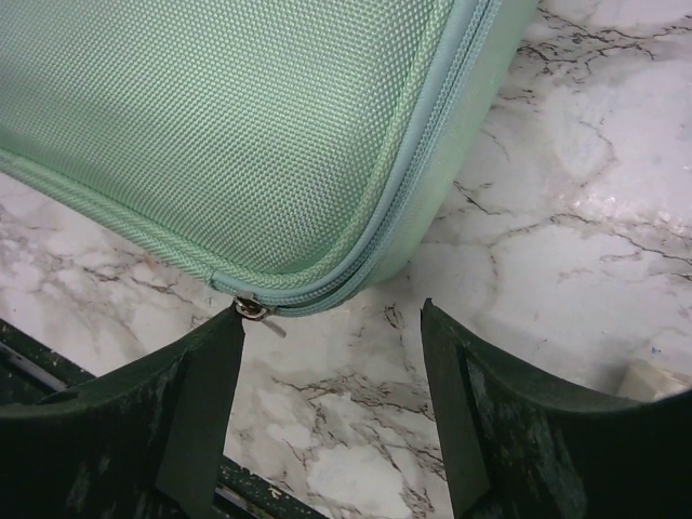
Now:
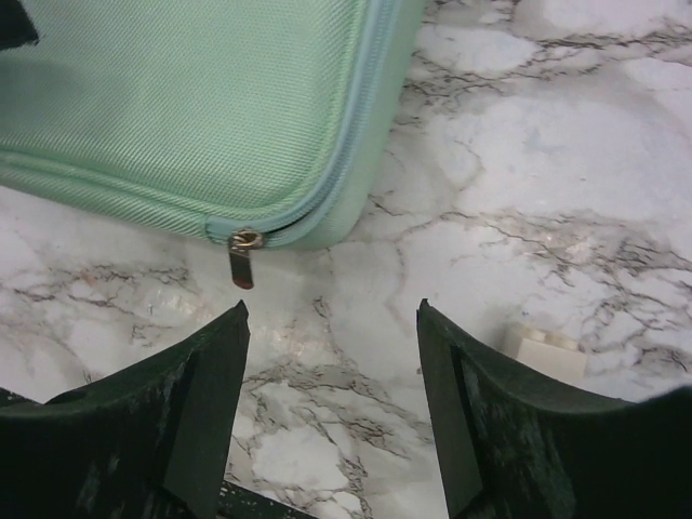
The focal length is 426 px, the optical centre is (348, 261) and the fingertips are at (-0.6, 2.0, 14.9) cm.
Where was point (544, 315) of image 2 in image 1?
[683, 355]
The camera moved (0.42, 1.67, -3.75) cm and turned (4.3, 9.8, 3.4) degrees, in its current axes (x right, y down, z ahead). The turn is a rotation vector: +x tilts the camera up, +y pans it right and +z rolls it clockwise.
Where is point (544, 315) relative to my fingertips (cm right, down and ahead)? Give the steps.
In image 1: (683, 355)
Lens distortion: small
Corrected for the turn = (683, 355) rotated by (-4.3, -9.8, -3.4) degrees = (588, 361)
Shift in y = 361 − 315 = 46 px
Pixels from centre = 361 − 261 = 100 px
Depth = (focal length × move down − pixels from centre × move ahead) / shift = (426 × 1.67 − 100 × (-3.75)) / 46 = (711.42 − (-375)) / 46 = 1086.42 / 46 = 23.6 cm
Right of the camera = (x − centre x) × depth / focal length = (544 − 348) × 23.6 / 426 = 10.9 cm
Down from the camera = (y − centre y) × depth / focal length = (315 − 261) × 23.6 / 426 = 3.0 cm
Offset = (right, down, depth) − fingertips = (10.9, 3.0, 23.6) − (-0.6, 2.0, 14.9) = (11.5, 1.0, 8.7) cm
Would the fingertips close on that exact spot? no
